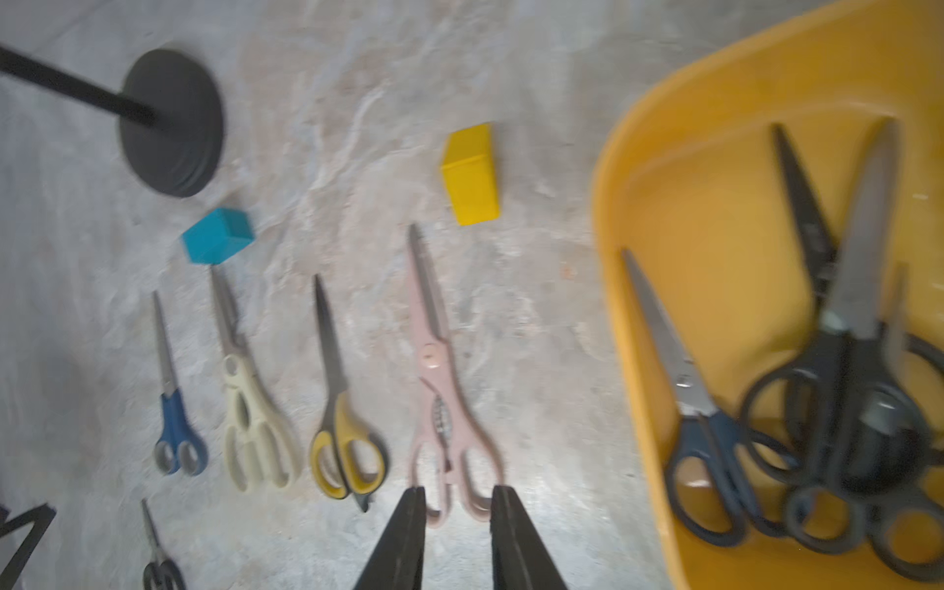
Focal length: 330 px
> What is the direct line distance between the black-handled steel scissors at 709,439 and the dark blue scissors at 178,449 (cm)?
46.2
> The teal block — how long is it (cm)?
5.8
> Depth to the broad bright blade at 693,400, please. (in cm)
19.0
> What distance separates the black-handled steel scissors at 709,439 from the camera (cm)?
18.8
